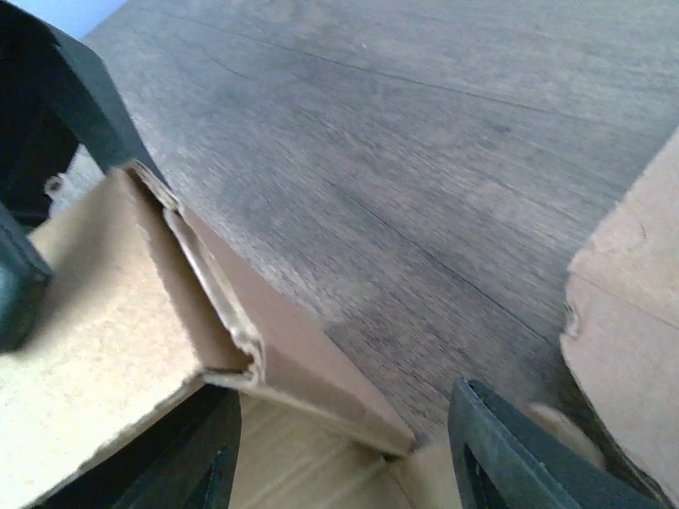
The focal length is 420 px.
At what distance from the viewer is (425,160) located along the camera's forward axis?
176 millimetres

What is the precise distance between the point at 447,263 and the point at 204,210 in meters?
0.130

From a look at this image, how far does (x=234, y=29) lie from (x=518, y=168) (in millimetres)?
268

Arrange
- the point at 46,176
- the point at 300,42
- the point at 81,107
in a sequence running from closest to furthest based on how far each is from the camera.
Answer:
the point at 81,107, the point at 46,176, the point at 300,42

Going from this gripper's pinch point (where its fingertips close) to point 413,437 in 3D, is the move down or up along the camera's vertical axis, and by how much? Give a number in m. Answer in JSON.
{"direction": "down", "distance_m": 0.018}

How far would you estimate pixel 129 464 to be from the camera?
0.185ft

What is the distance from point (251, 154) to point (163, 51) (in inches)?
8.16

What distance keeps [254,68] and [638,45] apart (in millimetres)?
214

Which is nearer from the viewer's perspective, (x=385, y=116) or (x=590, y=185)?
(x=590, y=185)

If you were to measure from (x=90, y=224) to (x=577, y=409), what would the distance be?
12.2 centimetres

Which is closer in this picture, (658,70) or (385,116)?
(658,70)

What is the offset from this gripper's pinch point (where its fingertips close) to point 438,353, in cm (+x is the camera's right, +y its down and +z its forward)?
(3.0, -0.3, 3.5)

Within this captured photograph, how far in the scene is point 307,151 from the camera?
0.684 feet

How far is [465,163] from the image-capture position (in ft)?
0.546

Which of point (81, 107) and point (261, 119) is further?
point (261, 119)

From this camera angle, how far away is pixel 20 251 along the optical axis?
0.184ft

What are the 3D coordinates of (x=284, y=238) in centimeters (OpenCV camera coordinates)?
(-2.3, -0.7, 18.2)

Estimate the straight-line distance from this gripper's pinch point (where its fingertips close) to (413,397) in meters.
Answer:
0.039

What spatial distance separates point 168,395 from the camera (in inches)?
1.80

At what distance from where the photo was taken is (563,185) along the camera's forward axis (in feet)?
0.475

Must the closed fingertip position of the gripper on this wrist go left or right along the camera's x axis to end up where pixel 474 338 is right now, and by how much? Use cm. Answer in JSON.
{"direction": "right", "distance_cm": 4.1}

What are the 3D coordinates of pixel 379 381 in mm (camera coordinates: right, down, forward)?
(13, 41, 133)

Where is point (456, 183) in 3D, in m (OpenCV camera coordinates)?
(0.047, -0.028, 0.163)

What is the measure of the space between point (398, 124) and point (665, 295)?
4.93 inches

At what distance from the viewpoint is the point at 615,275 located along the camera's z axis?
0.384 ft

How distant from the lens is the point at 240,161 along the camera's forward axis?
0.740 feet

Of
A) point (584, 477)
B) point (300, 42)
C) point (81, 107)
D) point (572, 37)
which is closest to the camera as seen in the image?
point (584, 477)
